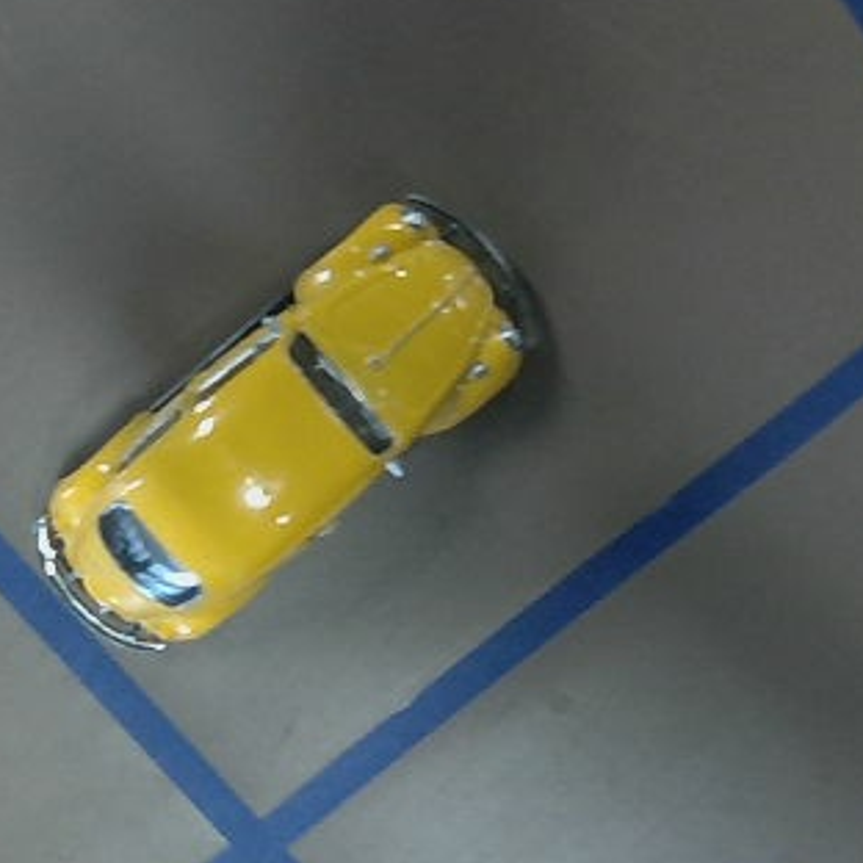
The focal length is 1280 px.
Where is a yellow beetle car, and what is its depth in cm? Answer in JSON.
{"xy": [407, 325], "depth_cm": 27.3}
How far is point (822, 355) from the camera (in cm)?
30.7
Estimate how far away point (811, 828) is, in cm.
33.1
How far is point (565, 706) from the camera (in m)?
0.321
